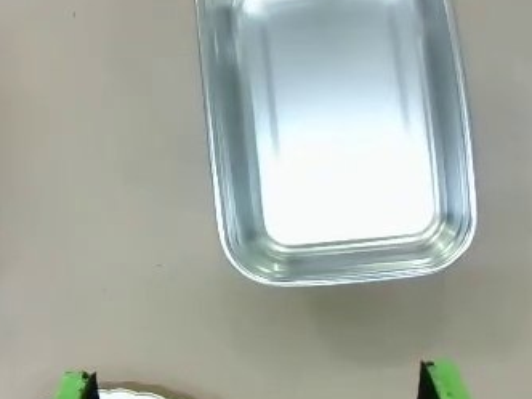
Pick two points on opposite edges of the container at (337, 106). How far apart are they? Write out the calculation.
True size ≈ 12.9 cm
Opposite edges: (207, 113), (464, 87)
Apparent size = sqrt((464 - 207)^2 + (113 - 87)^2) = 258 px
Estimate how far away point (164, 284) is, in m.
0.354
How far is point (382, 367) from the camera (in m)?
0.328
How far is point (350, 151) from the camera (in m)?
0.325
